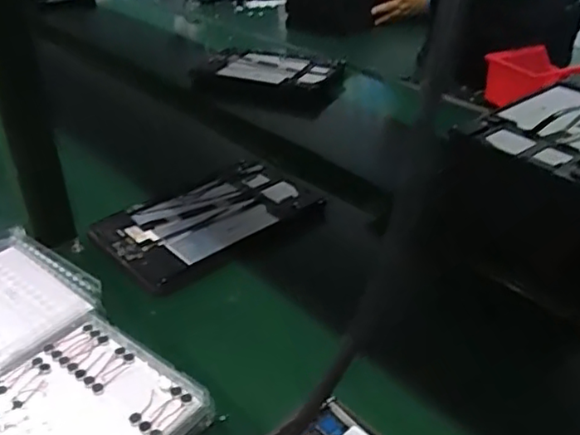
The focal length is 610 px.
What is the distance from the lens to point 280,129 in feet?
3.890

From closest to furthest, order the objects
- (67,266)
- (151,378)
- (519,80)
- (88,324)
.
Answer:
(151,378), (88,324), (67,266), (519,80)

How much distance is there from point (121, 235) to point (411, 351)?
342 millimetres

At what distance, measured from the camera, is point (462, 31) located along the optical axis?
1.054m

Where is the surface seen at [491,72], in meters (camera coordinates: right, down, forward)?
(0.315, -0.227, 0.985)

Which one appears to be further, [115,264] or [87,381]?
[115,264]

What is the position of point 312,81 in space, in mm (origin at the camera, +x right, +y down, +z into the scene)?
(39, -240, 1099)

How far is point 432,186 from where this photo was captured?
66.7 cm

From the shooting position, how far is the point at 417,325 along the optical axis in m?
0.635

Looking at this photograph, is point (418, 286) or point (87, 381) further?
point (418, 286)

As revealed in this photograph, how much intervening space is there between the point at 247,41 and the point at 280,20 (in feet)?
0.857

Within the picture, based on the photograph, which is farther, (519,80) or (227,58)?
(227,58)

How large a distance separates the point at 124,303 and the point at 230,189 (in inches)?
9.58

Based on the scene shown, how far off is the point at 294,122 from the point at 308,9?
378 millimetres

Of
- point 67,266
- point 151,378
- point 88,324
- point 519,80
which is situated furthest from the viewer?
point 519,80

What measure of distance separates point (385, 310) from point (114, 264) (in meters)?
0.293

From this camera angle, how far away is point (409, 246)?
676 millimetres

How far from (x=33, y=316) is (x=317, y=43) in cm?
102.8

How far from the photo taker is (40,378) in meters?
0.490

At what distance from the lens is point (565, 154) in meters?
0.604

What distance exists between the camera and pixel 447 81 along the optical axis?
109.3cm

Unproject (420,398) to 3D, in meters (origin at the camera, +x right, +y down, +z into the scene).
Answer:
(0.132, 0.184, 0.624)

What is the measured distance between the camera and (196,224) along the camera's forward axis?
2.334ft
